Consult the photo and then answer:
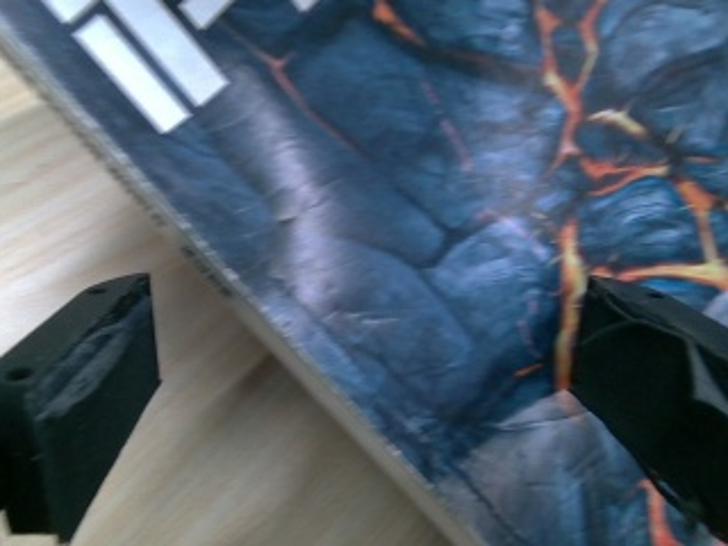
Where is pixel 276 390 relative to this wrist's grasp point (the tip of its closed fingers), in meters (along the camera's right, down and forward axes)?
(-0.022, 0.023, 0.013)

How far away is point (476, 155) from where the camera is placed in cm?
10.0

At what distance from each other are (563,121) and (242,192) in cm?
6.2

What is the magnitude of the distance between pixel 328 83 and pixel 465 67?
24mm

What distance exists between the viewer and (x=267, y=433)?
121 mm

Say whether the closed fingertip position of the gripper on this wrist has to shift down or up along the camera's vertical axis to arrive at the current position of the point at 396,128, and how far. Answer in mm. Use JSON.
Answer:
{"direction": "up", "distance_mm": 35}

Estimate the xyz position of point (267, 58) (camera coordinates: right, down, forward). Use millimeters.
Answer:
(-17, -38, 87)

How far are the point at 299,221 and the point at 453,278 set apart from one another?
32mm

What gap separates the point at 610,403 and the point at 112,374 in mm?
79

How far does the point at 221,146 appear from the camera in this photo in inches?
3.30

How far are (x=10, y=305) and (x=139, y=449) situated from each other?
4.9 centimetres

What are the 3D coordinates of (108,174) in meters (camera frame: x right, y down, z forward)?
(-0.076, -0.030, 0.141)

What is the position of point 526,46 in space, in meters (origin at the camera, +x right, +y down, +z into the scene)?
(0.029, -0.041, 0.092)

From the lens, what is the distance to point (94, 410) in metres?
0.07

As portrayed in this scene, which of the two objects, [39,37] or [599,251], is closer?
[39,37]

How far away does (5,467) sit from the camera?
59 mm

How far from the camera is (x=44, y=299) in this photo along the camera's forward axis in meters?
0.12

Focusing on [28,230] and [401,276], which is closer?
[401,276]

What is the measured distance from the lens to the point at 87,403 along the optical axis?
0.223 ft

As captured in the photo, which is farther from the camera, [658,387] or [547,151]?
[547,151]

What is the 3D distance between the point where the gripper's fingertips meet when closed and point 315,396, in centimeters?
3.2

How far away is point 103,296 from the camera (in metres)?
0.08

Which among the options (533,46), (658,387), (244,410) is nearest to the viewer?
(658,387)

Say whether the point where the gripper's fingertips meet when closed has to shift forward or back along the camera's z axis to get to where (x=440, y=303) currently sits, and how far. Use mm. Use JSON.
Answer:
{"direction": "back", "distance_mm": 18}

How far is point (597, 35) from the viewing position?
0.10 metres

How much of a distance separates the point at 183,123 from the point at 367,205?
0.04 meters

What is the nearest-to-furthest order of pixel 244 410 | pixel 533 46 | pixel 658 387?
pixel 658 387 → pixel 533 46 → pixel 244 410
